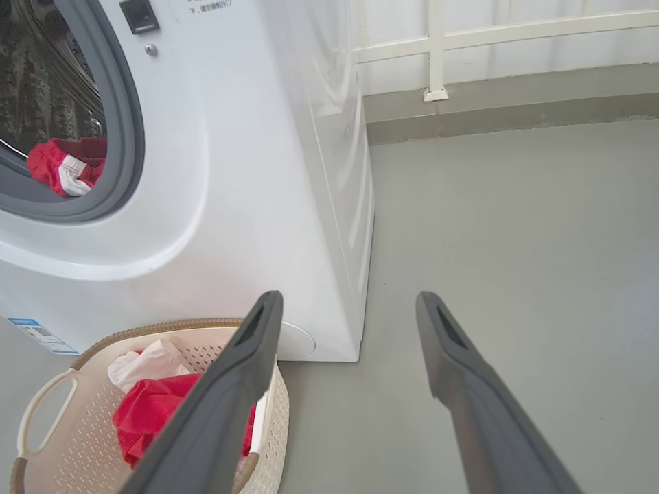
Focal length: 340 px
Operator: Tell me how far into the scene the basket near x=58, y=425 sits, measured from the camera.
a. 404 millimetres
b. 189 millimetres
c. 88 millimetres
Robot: a
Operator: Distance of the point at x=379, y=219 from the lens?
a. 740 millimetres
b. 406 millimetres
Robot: a
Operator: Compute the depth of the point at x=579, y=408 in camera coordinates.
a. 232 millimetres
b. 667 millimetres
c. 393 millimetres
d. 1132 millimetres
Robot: c
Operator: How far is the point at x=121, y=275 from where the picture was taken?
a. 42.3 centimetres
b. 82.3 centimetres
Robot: a
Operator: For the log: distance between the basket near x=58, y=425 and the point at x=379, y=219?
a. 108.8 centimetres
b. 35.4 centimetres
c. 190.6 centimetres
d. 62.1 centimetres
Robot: d
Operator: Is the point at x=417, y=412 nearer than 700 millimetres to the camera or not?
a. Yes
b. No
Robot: a
